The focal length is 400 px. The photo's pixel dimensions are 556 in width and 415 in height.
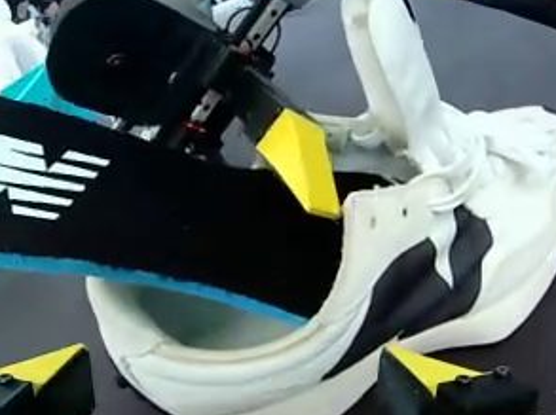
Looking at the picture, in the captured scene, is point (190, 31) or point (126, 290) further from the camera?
point (190, 31)

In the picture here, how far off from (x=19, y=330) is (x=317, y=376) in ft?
0.99

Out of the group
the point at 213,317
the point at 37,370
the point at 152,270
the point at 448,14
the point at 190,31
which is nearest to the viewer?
the point at 37,370

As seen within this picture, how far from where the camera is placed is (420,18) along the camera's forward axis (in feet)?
1.71

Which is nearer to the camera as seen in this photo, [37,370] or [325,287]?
[37,370]

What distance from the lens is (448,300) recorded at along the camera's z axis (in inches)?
6.28

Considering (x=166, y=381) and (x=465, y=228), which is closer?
(x=166, y=381)

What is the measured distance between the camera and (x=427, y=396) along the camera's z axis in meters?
0.08

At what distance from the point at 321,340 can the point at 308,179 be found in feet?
0.19

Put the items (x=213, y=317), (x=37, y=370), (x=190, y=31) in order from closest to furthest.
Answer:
(x=37, y=370) < (x=213, y=317) < (x=190, y=31)

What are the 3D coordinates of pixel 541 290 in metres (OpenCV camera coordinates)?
(0.139, 0.044, 0.175)

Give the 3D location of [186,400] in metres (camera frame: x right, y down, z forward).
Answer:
(-0.033, 0.073, 0.136)

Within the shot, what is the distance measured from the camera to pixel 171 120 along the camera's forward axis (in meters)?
0.20

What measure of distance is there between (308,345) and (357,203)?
0.05 metres

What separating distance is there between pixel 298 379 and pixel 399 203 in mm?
76

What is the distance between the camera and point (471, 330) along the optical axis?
0.17 meters

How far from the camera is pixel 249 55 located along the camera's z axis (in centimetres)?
18.9

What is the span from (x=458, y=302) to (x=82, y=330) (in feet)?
0.89

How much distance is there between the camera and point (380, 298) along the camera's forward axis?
0.14m

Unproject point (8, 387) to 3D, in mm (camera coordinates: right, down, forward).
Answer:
(-52, 36, 60)

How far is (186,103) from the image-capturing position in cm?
19.2

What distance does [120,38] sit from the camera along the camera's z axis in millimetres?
169

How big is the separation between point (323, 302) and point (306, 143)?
0.06m
